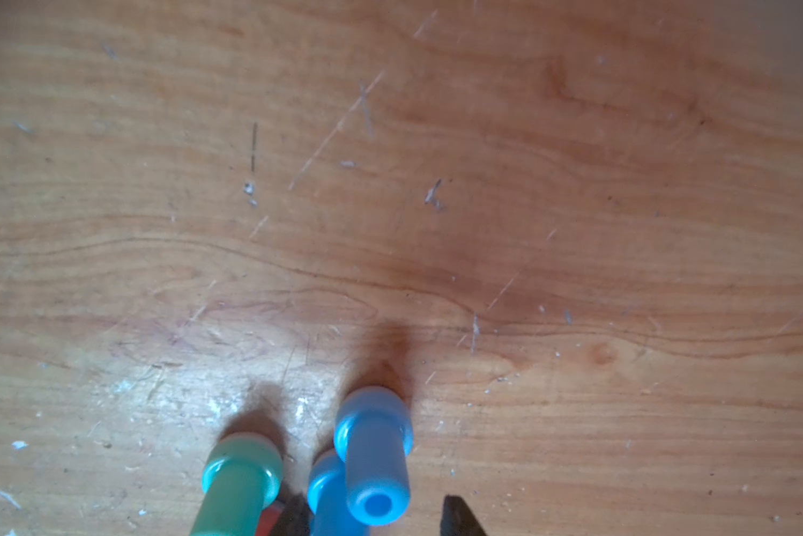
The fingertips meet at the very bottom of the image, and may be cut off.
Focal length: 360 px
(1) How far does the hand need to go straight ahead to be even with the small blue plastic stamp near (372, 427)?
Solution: Roughly 2.0 centimeters.
